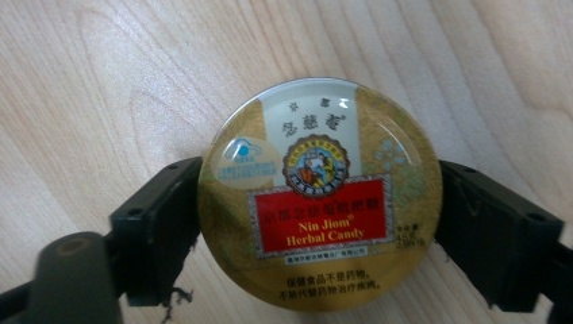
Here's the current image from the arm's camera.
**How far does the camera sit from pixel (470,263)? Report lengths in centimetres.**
7.7 centimetres.

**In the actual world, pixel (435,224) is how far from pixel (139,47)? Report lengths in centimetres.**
10.7 centimetres.

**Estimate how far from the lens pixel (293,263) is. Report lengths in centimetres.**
8.8 centimetres.

